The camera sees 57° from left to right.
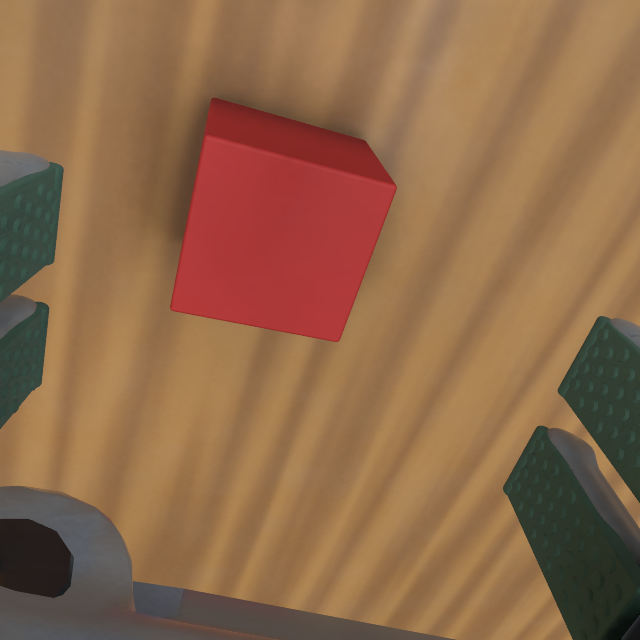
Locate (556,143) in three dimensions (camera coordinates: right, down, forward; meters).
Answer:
(0.142, -0.106, 0.352)

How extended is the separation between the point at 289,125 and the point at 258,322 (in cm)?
10.6

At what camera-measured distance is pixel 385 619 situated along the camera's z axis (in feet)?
1.967

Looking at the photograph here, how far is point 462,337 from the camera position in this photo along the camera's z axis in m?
0.421

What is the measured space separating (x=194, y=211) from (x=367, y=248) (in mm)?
84

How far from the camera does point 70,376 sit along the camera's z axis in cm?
39.9

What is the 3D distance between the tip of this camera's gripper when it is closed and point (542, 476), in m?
0.059

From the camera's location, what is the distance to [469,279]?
0.396 meters

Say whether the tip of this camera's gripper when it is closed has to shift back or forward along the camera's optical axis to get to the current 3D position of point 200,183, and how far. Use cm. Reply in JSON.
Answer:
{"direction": "forward", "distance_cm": 13.0}

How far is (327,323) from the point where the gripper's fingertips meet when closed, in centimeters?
17.7

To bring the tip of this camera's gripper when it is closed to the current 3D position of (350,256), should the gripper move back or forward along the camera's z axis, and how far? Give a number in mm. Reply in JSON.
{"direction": "forward", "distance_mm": 158}

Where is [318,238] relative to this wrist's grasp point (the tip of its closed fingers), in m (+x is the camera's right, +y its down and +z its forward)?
(0.001, -0.045, 0.150)

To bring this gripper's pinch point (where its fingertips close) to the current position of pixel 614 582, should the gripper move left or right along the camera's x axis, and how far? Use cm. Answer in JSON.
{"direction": "right", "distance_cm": 5.3}

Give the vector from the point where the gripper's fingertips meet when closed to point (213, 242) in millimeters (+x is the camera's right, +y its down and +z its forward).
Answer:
(-49, -43, 145)

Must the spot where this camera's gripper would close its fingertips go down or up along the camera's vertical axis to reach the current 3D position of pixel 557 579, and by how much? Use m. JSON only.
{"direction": "down", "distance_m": 0.046}

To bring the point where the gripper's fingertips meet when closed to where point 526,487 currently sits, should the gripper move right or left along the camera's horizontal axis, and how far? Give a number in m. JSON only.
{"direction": "right", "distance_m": 0.049}

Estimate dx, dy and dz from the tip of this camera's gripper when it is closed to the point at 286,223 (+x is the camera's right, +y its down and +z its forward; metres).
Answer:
(-0.014, -0.051, 0.145)

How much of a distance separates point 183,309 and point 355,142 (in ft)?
0.431

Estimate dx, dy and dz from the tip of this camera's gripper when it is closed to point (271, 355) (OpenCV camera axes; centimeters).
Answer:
(-3.3, 1.9, 28.1)

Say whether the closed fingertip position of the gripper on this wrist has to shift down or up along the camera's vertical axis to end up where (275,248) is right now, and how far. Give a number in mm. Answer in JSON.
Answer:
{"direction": "up", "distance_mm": 40}
